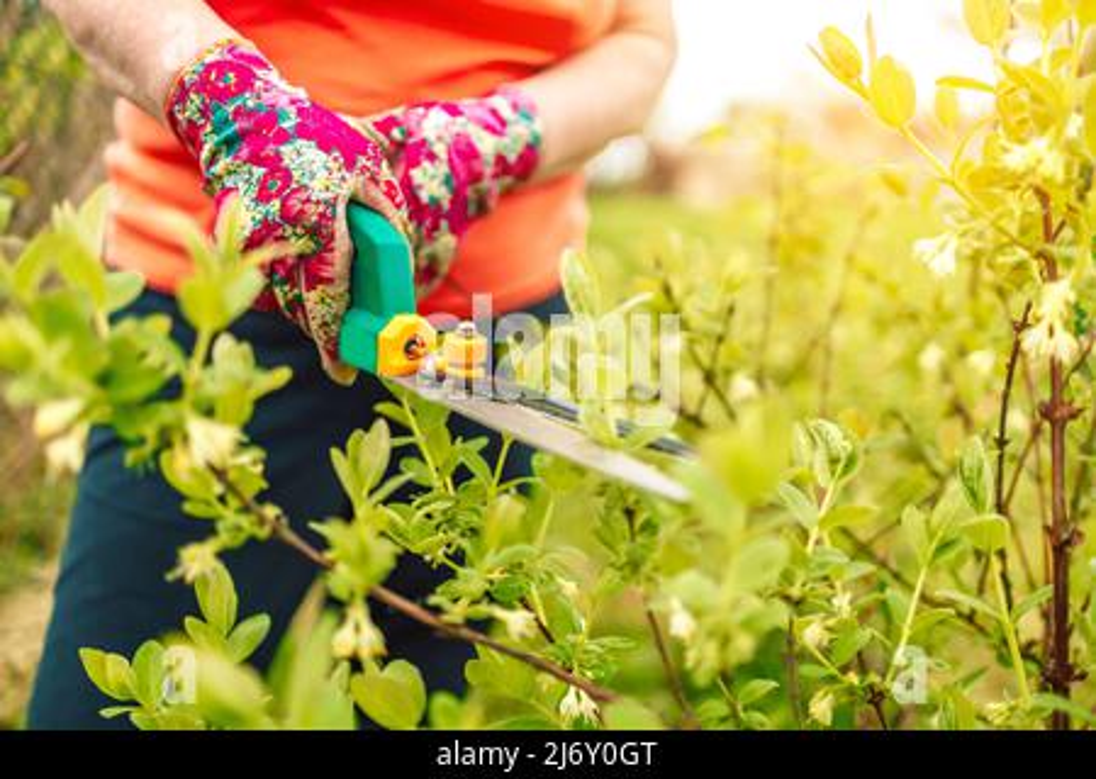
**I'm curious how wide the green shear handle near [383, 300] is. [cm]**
~3.8 centimetres.

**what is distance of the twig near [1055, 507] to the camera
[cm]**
~115.2 centimetres.

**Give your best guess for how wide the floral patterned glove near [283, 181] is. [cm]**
~10.5 centimetres.

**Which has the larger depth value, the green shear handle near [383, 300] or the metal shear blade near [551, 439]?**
The green shear handle.

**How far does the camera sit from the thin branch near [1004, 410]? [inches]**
~47.1 inches.

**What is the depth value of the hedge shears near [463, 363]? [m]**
~1.151 metres.

